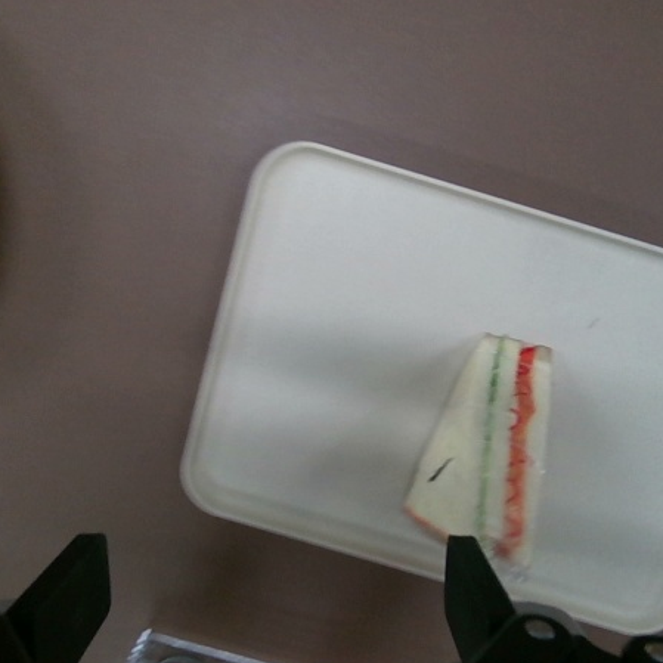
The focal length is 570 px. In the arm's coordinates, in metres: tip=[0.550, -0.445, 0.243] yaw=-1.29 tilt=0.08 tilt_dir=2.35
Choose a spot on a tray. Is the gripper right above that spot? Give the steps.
Tray: at (335, 338)
Where the gripper would land: (328, 364)
Gap right in the image ≈ 0.005 m
Gap up in the image ≈ 0.018 m
Image right, in the arm's axes = (cos(yaw), sin(yaw)) = (cos(-1.29), sin(-1.29)) = (0.277, -0.961)
Image up, in the arm's axes = (-sin(yaw), cos(yaw)) = (0.961, 0.277)
Move = gap right × image right + gap up × image up = 0.005 × (0.277, -0.961) + 0.018 × (0.961, 0.277) = (0.019, 0.000) m
Target = tip + move = (0.550, -0.445) + (0.019, 0.000) = (0.569, -0.445) m
Length of the move = √(0.019² + 0.000²) = 0.019 m
Lined up (within 0.02 m)? 0.019 < 0.02, so yes
